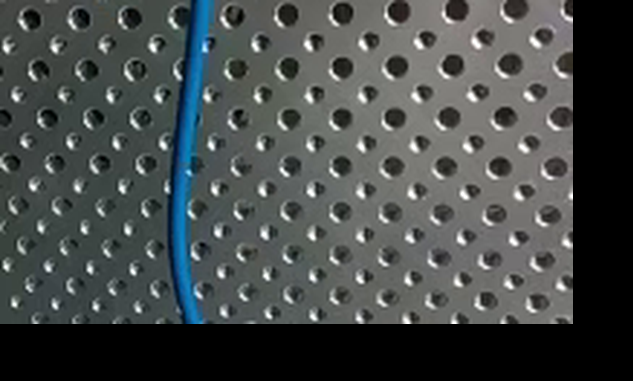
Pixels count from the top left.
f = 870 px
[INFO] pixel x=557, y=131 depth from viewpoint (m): 0.33
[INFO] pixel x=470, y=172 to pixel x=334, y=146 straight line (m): 0.05
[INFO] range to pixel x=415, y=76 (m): 0.33
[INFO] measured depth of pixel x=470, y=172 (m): 0.34
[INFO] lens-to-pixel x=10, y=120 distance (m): 0.36
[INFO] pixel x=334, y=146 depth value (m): 0.35
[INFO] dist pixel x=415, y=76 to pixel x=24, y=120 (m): 0.16
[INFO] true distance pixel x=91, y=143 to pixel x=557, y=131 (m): 0.18
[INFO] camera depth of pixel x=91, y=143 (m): 0.36
